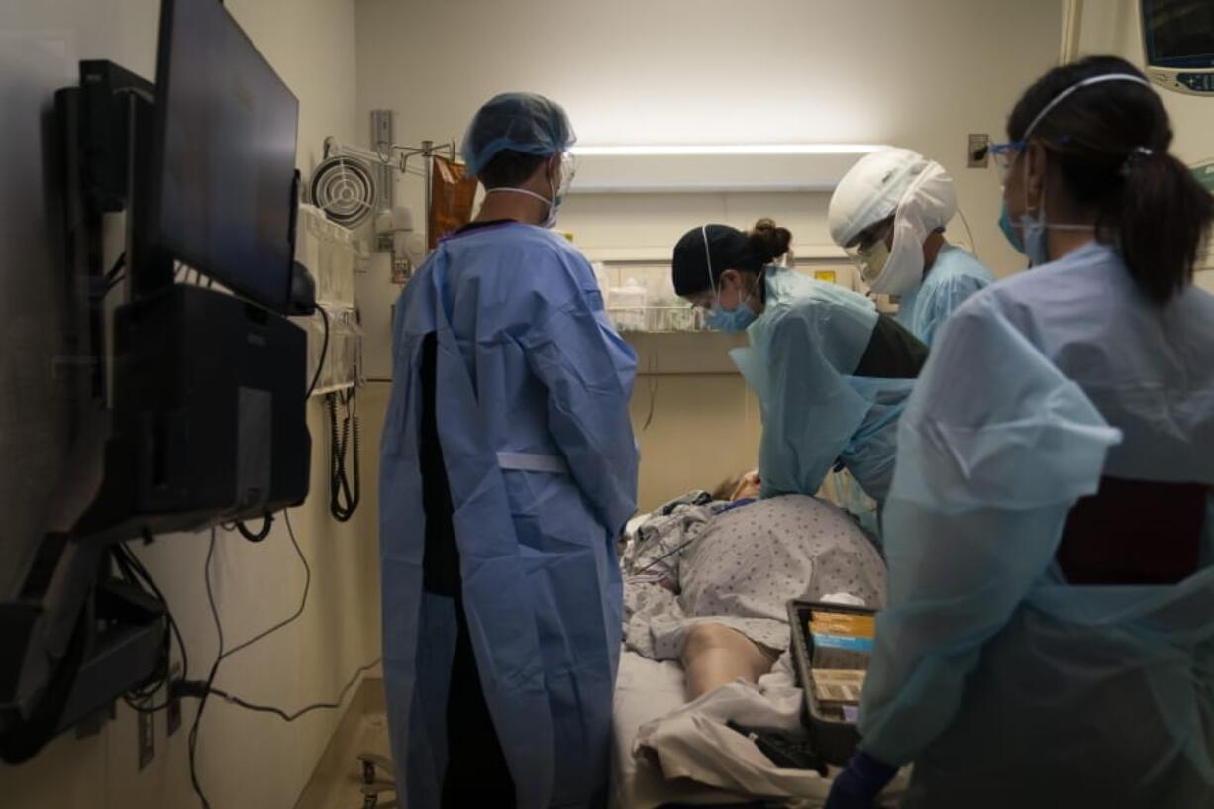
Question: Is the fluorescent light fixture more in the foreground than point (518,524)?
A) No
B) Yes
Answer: A

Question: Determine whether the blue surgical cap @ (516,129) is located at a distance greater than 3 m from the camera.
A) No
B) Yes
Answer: A

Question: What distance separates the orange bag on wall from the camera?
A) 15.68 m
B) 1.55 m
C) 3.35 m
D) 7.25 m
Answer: C

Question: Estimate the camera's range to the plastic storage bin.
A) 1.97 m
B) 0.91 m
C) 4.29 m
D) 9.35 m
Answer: A

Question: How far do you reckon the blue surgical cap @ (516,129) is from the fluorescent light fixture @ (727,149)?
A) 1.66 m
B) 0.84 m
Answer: A

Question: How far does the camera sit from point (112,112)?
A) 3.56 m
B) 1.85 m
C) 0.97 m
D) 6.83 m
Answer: B

